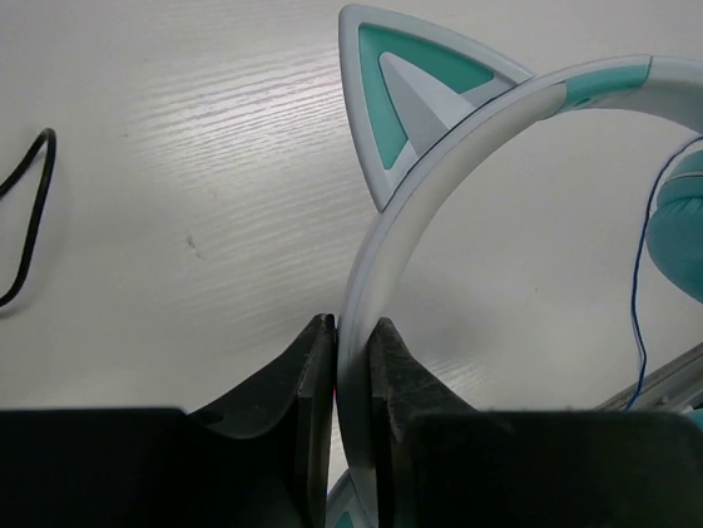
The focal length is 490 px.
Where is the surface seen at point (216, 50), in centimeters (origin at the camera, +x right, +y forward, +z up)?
(-7.0, 25.8, 11.1)

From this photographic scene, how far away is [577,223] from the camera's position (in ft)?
1.090

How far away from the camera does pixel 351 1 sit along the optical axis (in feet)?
0.933

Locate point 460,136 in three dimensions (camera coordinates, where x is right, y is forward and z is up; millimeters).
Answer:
(28, 124, 32)

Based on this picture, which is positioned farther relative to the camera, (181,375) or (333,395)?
(181,375)

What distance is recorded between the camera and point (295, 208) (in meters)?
0.268

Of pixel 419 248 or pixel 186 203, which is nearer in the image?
pixel 186 203

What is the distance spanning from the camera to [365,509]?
130 mm

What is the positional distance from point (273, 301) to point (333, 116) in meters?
0.109

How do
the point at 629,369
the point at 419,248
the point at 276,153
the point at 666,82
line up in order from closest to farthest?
the point at 666,82, the point at 276,153, the point at 419,248, the point at 629,369

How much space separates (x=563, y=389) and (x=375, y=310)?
248 millimetres

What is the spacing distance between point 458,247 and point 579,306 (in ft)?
0.340

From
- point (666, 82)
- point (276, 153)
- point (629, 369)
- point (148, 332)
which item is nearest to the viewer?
point (666, 82)

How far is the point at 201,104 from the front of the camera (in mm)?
255

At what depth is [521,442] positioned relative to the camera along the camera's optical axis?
0.032 metres

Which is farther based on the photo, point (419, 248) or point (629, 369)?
point (629, 369)

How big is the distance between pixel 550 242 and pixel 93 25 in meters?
0.289

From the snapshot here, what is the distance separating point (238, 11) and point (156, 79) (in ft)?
0.191

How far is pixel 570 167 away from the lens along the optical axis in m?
0.332

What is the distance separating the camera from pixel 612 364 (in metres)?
0.337

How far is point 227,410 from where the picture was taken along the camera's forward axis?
0.257ft

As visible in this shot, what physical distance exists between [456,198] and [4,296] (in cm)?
23.7

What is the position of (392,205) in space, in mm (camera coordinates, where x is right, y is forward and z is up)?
(11, 125, 15)
